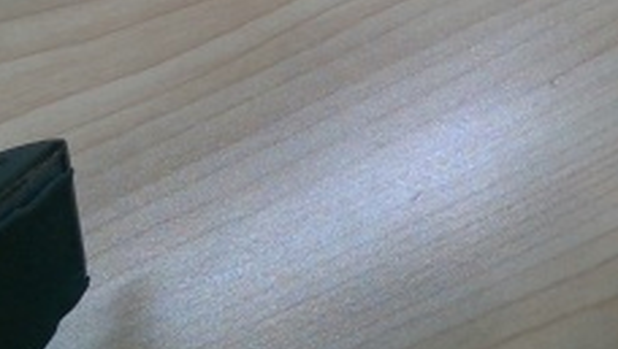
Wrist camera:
### Estimate the camera's range to pixel <69, 342>. Roughly is fine. Tell me briefly.
Pixel <69, 342> sits about 11 centimeters away.

### How far is pixel <17, 342> from where the picture was taken? Roughly is fine. Tell me briefly.
8 centimeters.

### Range to pixel <155, 33>? Roughly is fine. Tell me briefly.
About 14 centimeters.

### How far does the camera sit from pixel <432, 58>? Roughly is fine. Tell me briefly.
Somewhere near 15 centimeters.

### Could you estimate how far pixel <39, 87> is from the camera? Roughly is fine. Tell me briefly.
About 14 centimeters.

### how far pixel <17, 342> from pixel <326, 133>
Roughly is fine. Tell me briefly.
I'd say 8 centimeters.

### what is distance between pixel <155, 33> and pixel <432, 58>
Roughly is fine. Tell me briefly.
Just about 7 centimeters.

